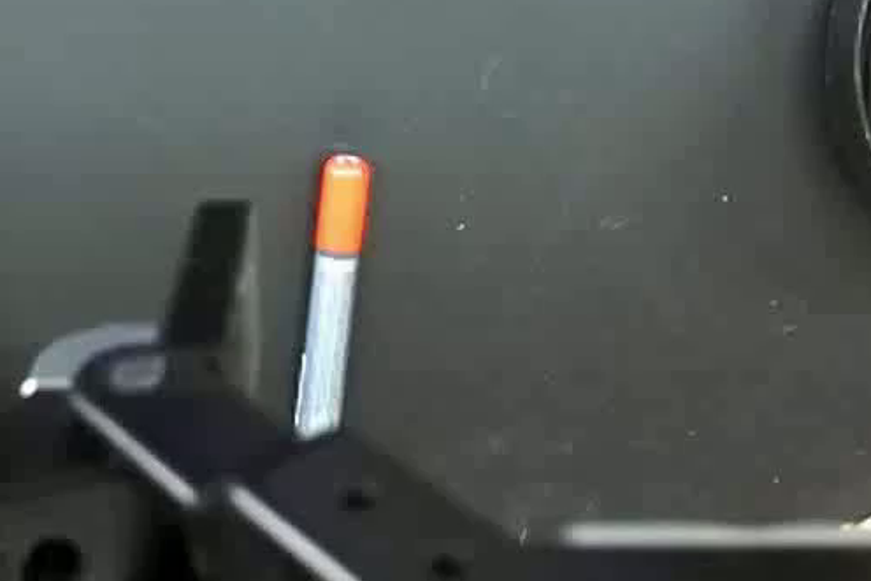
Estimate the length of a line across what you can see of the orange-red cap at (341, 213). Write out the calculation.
Real size: about 4.1 cm
Edges: (338, 253), (348, 155)
Size in the image = sqrt((348 - 338)^2 + (253 - 155)^2) = 99 px
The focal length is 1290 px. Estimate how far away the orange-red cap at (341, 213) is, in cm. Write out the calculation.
Distance = focal length * real size / size in the image = 1290 * 4.1 / 99 = 53.4 cm
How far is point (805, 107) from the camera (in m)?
0.567
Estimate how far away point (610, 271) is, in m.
0.568
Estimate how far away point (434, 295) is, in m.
0.552
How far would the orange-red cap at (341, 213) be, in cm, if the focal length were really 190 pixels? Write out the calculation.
Distance = focal length * real size / size in the image = 190 * 4.1 / 99 = 7.9 cm
